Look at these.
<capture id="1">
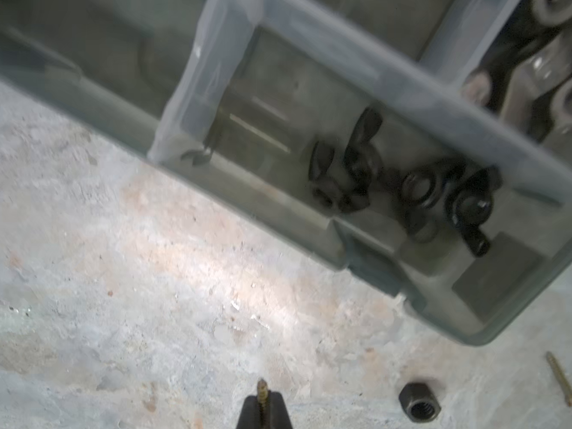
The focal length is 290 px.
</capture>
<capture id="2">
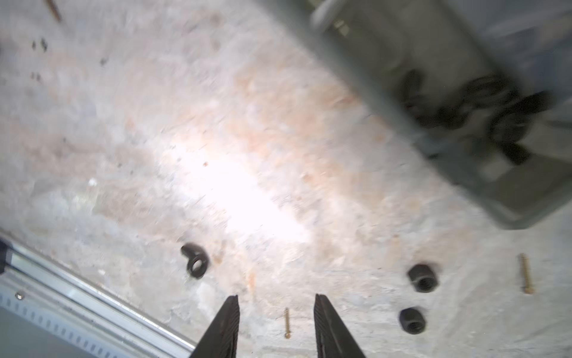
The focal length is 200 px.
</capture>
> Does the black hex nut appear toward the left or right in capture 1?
right
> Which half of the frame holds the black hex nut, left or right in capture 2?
right
